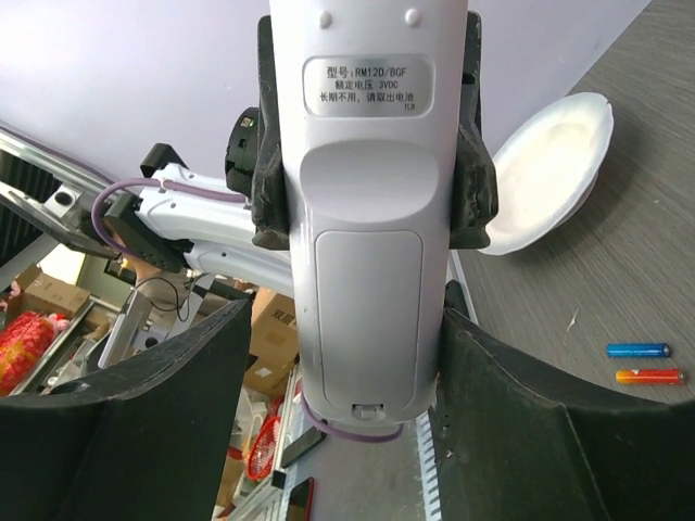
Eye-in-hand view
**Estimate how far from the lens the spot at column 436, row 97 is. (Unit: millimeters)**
Its depth is about 94 mm.

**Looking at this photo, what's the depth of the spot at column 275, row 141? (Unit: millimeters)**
It's roughly 121 mm from the lens.

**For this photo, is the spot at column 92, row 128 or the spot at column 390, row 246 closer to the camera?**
The nearer one is the spot at column 390, row 246.

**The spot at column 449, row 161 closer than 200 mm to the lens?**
yes

